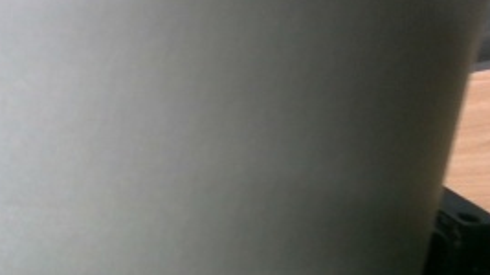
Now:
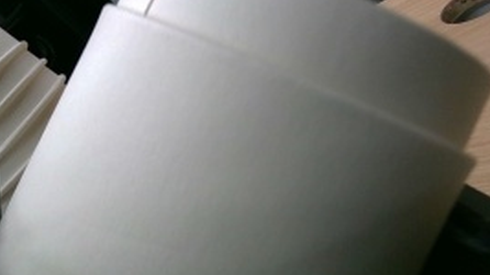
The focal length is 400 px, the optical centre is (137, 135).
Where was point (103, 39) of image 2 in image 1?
moved
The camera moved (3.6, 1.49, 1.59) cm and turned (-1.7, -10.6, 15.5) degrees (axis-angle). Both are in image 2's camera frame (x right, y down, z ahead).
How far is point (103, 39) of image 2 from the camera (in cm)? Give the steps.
In image 1: it moved, so can't triangulate
Estimated depth ≈ 6.5 cm
